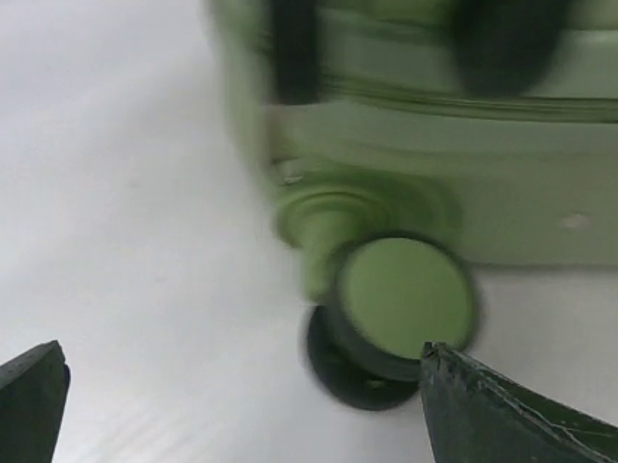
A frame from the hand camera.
(1) If this photo were mirrored horizontally, on which side of the caster wheel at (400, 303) would the gripper appear, left or right?
Solution: Right
(2) During a right-to-left gripper sweep in the camera's view, is the caster wheel reached before or after the gripper's present spot?
Solution: Before
(3) To centre the sage-green suitcase at (451, 43) by extending the frame, which side should I extend, right or left?
Solution: Right
